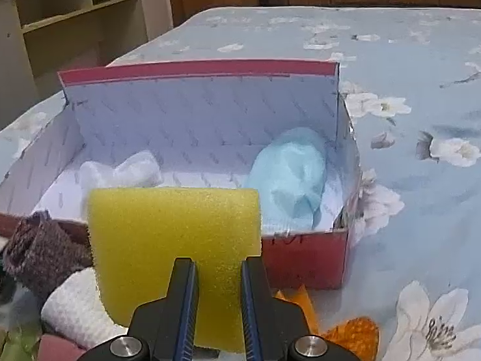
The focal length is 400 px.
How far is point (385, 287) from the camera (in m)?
0.226
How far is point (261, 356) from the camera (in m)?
0.073
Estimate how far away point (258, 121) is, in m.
0.370
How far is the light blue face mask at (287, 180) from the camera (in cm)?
30.9
